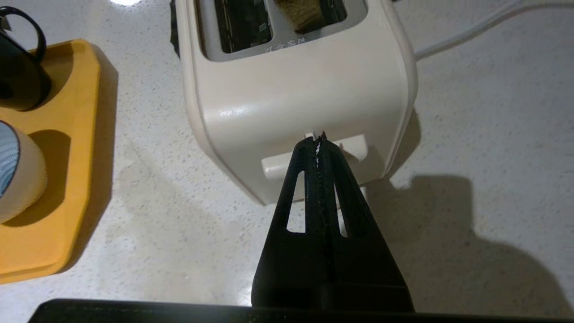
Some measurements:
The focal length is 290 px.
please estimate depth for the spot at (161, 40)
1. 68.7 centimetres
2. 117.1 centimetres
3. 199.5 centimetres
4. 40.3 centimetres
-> 4
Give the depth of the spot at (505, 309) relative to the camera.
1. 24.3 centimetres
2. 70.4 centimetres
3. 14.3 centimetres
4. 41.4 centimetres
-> 1
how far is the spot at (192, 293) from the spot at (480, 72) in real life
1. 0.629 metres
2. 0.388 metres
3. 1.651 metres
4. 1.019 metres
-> 2
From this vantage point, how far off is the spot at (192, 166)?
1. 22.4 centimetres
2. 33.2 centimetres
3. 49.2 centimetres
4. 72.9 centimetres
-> 2
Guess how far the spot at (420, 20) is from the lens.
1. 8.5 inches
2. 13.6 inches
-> 2
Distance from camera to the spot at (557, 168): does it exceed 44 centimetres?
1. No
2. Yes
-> 1
